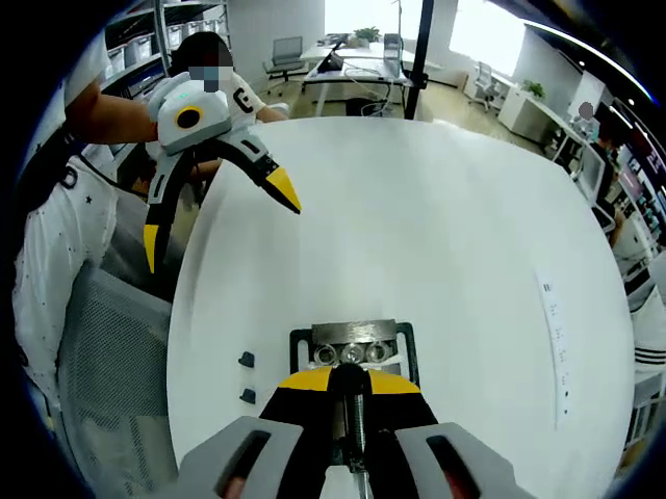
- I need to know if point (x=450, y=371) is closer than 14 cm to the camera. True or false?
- false
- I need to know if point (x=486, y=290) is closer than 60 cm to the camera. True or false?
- true
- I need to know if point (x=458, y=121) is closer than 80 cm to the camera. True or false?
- false
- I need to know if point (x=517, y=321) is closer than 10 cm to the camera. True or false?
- false
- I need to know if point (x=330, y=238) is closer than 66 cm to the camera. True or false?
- true
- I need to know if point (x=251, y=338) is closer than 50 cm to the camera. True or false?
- true
